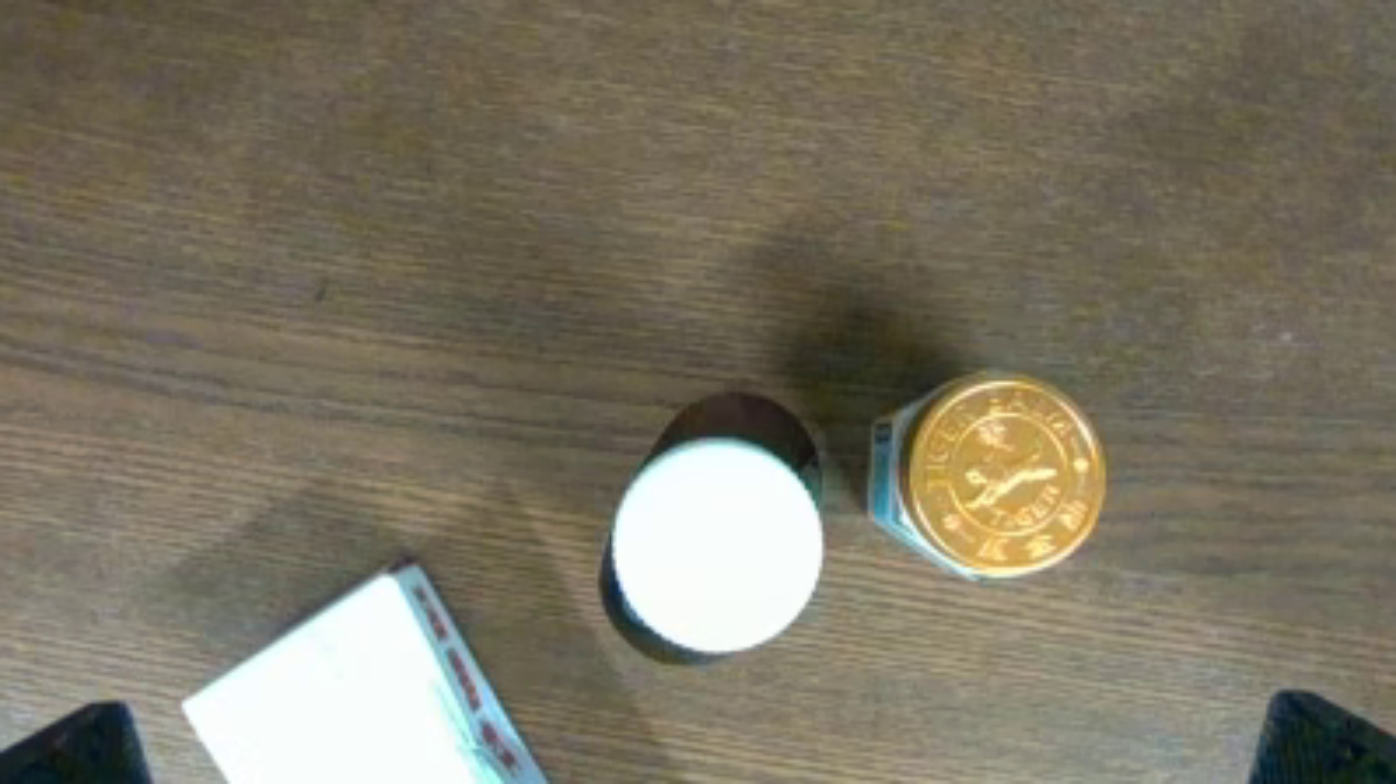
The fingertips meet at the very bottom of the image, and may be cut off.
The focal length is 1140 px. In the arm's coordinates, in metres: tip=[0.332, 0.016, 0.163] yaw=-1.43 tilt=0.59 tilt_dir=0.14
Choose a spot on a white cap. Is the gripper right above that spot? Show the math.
White cap: pixel (718, 526)
Going straight down, the gripper lands at: (703, 658)
Error right in the image ≈ 0.002 m
Error up in the image ≈ 0.019 m
Image right, in the arm's axes = (cos(yaw), sin(yaw)) = (cos(-1.43), sin(-1.43)) = (0.140, -0.990)
Image up, in the arm's axes = (-sin(yaw), cos(yaw)) = (0.990, 0.140)
Move = error right × image right + error up × image up = 0.002 × (0.140, -0.990) + 0.019 × (0.990, 0.140) = (0.019, 0.001) m
New position = tip + move = (0.332, 0.016) + (0.019, 0.001) = (0.351, 0.017) m
Length of the move = √(0.019² + 0.001²) = 0.019 m
Lined up (within 0.02 m)? 0.019 < 0.02, so yes
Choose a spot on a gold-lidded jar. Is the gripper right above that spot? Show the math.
Gold-lidded jar: pixel (991, 477)
Going straight down, the gripper lands at: (703, 658)
Error right in the image ≈ 0.056 m
Error up in the image ≈ 0.028 m
Image right, in the arm's axes = (cos(yaw), sin(yaw)) = (cos(-1.43), sin(-1.43)) = (0.140, -0.990)
Image up, in the arm's axes = (-sin(yaw), cos(yaw)) = (0.990, 0.140)
Move = error right × image right + error up × image up = 0.056 × (0.140, -0.990) + 0.028 × (0.990, 0.140) = (0.036, -0.052) m
New position = tip + move = (0.332, 0.016) + (0.036, -0.052) = (0.368, -0.036) m
Length of the move = √(0.036² + (-0.052)²) = 0.063 m
Lined up (within 0.02 m)? 0.063 ≥ 0.02, so no
